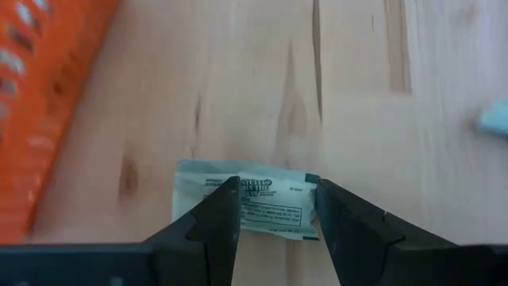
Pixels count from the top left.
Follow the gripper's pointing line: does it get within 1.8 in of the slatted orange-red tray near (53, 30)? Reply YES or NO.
NO
